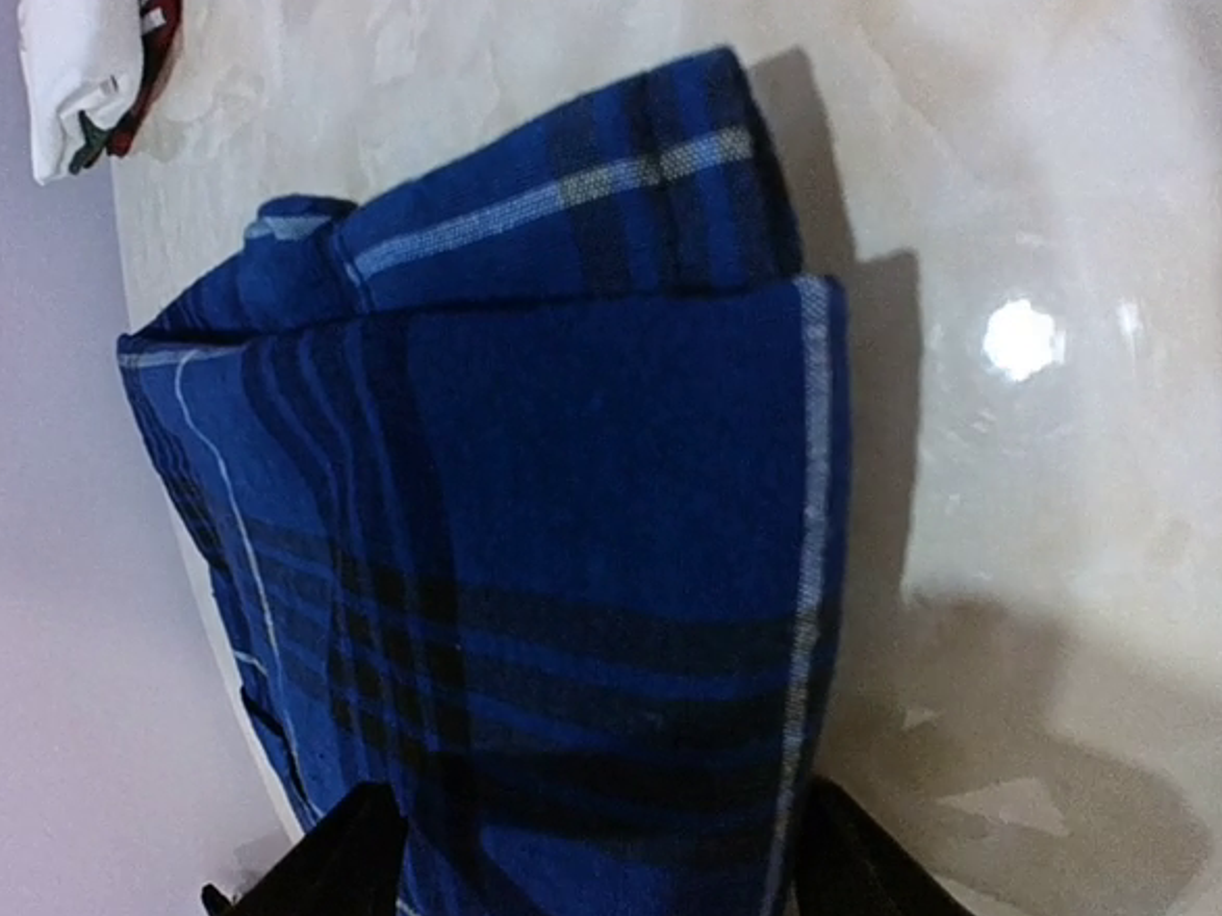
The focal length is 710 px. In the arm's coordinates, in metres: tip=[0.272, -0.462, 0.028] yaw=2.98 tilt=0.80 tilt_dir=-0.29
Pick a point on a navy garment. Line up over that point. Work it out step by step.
Navy garment: pixel (496, 431)
Going straight down, the gripper lands at: (596, 824)
Offset right in the image ~ -0.009 m
Offset up in the image ~ 0.058 m
Image right, in the arm's axes = (cos(yaw), sin(yaw)) = (cos(2.98), sin(2.98)) = (-0.987, 0.161)
Image up, in the arm's axes = (-sin(yaw), cos(yaw)) = (-0.161, -0.987)
Move = offset right * image right + offset up * image up = -0.009 * (-0.987, 0.161) + 0.058 * (-0.161, -0.987) = (0.000, -0.059) m
New position = tip + move = (0.272, -0.462) + (0.000, -0.059) = (0.272, -0.521) m
Length of the move = sqrt(0.000**2 + (-0.059)**2) = 0.059 m
Lined up already (within 0.02 m)? 0.059 >= 0.02, so no
